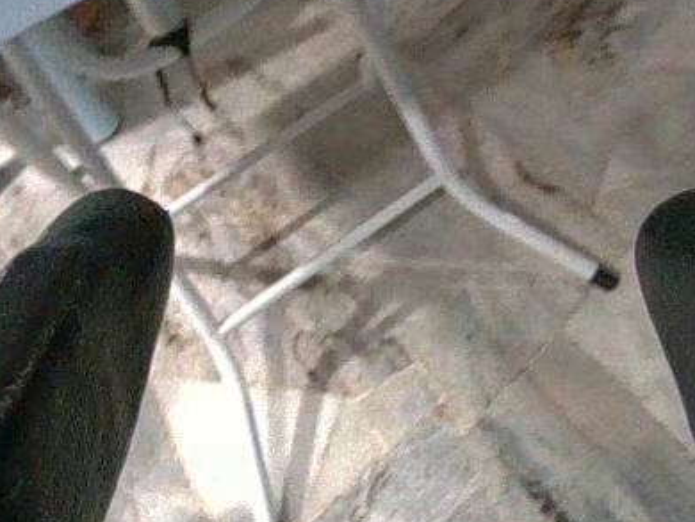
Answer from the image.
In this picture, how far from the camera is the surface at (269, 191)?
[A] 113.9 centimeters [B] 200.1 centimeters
[A]
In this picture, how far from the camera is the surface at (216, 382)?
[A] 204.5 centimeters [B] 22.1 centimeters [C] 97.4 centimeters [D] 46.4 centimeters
[C]
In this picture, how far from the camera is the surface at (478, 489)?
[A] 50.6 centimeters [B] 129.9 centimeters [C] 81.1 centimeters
[C]
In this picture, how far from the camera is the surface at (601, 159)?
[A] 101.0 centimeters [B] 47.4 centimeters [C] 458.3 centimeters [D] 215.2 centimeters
[A]
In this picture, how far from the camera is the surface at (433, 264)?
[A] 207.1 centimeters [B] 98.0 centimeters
[B]
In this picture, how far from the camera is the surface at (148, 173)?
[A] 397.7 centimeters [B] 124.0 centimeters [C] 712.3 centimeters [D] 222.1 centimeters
[B]
